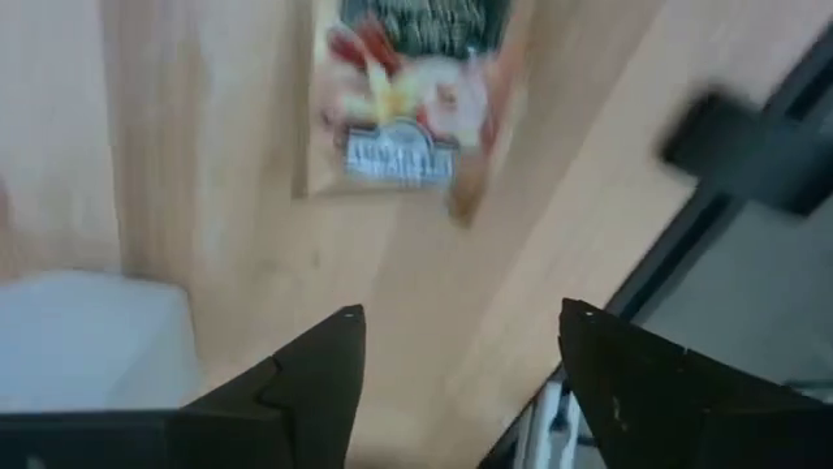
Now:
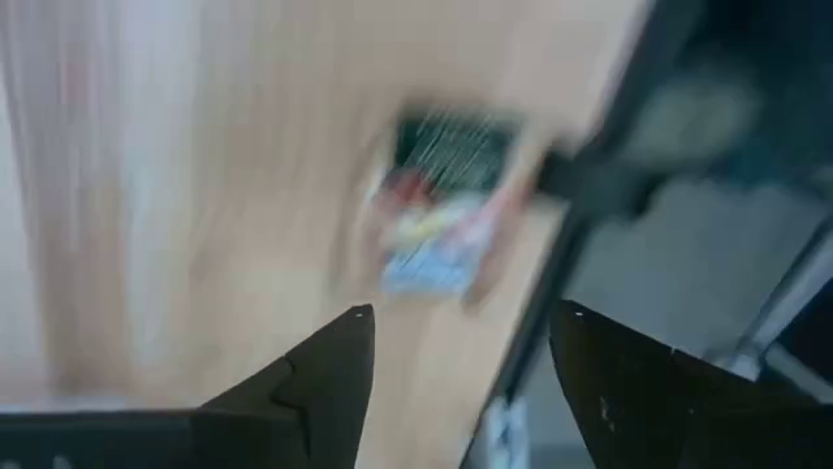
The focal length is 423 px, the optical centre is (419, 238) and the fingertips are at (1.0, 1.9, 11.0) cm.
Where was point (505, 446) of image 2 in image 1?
[559, 428]
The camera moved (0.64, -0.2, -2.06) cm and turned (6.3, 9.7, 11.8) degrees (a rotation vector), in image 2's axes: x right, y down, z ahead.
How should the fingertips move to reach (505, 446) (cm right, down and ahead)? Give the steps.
Match in image 1: (559, 428)
Lens distortion: small
With the camera's turn undone = (559, 428) rotated by (-6.3, -9.7, -11.8) degrees = (529, 449)
Shift in x = 529 - 505 = 24 px
Pixels from centre = 529 - 419 = 110 px
Depth = (focal length * move right - pixels from centre * move ahead) / shift = (423 * 0.64 - 110 * (-2.06)) / 24 = (270.72 - (-226.6)) / 24 = 497.32 / 24 = 20.7 cm
Right of the camera = (x - centre x) * depth / focal length = (505 - 419) * 20.7 / 423 = 4.2 cm
Down from the camera = (y - centre y) * depth / focal length = (446 - 238) * 20.7 / 423 = 10.2 cm
Offset = (right, down, depth) - fingertips = (4.2, 10.2, 20.7) - (1.0, 1.9, 11.0) = (3.2, 8.3, 9.7) cm
If I closed now, would that point be between the fingertips? no
